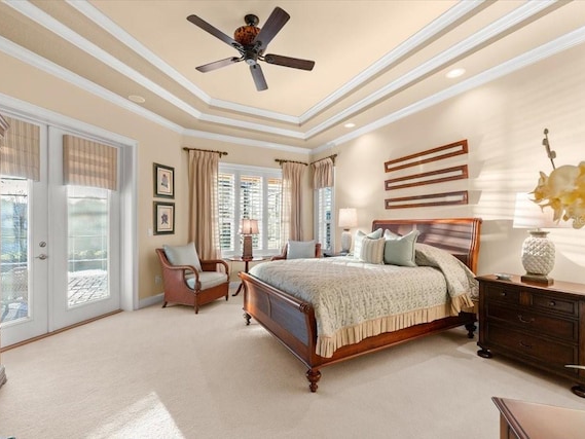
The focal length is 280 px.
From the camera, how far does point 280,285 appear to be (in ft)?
9.09

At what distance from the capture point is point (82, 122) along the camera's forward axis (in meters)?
3.45

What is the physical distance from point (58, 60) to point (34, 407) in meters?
3.25

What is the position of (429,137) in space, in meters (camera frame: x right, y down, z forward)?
(1.90, -1.14, 3.88)

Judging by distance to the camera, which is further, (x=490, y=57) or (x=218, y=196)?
(x=218, y=196)

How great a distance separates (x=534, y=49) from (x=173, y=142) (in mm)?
4947

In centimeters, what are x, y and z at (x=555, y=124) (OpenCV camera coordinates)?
(254, -91, 269)

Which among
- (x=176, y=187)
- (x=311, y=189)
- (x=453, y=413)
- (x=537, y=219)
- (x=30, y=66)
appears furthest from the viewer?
(x=311, y=189)

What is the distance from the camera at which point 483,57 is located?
9.59ft

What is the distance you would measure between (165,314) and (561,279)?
4.62 metres

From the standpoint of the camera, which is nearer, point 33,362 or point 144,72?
point 33,362

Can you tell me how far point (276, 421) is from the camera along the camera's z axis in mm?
1874

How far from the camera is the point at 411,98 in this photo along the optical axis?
12.6ft

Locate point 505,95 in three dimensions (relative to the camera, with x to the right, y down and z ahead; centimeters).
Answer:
(236, -138, 309)

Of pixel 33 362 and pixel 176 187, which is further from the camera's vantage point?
pixel 176 187

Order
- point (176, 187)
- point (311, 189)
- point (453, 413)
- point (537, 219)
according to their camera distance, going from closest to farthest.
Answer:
point (453, 413)
point (537, 219)
point (176, 187)
point (311, 189)

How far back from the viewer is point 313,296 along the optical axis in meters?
2.27

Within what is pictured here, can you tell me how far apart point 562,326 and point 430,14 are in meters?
2.92

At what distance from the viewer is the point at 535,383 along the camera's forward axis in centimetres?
226

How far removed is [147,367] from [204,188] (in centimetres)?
319

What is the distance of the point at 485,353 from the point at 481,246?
1.19 meters

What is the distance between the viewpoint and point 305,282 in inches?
96.7

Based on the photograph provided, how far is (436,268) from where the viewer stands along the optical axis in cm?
301
